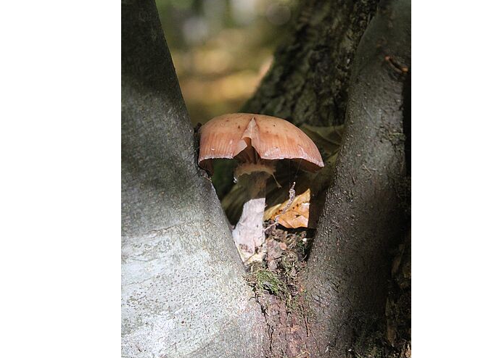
- the camera and the mushroom stem at (252, 217) more than 80 centimetres apart?
- No.
- From the camera, how far is the mushroom at (254, 164)? Tell me briefly.
- Approximately 35.9 centimetres.
- distance camera the dried leaf at (291, 211)
Tell me briefly.
- Close to 37.7 centimetres.
